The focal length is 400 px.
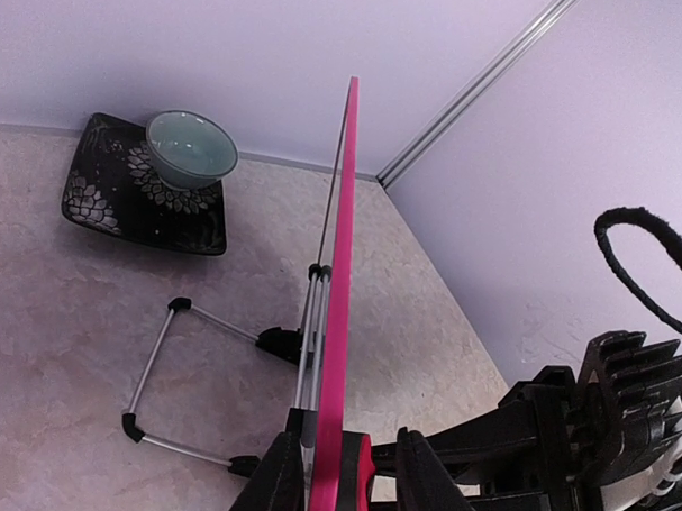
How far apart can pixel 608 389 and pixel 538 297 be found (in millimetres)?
740

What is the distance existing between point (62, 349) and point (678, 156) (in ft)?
3.06

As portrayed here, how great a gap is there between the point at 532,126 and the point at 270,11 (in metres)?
0.57

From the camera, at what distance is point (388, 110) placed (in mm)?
749

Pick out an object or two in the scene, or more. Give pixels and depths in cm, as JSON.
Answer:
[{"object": "pale green bowl", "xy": [191, 151], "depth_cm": 47.0}, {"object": "black patterned plate", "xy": [107, 199], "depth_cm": 38.1}]

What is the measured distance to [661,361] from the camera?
0.240 ft

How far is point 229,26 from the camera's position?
43.6 cm

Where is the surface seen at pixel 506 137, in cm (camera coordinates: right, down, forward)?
(35.3, -25.2, 77.4)

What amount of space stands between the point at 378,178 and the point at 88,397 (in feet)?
2.66

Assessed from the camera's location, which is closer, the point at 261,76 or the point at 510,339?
the point at 261,76

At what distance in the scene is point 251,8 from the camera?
1.403ft

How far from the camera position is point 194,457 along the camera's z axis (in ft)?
0.96

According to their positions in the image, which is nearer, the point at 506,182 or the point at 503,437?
the point at 503,437

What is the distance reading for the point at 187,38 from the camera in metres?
0.42

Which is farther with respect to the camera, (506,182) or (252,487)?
(506,182)

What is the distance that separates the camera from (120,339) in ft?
1.04

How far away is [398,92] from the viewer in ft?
2.35

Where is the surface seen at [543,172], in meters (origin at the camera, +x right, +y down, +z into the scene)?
(0.411, -0.168, 0.724)
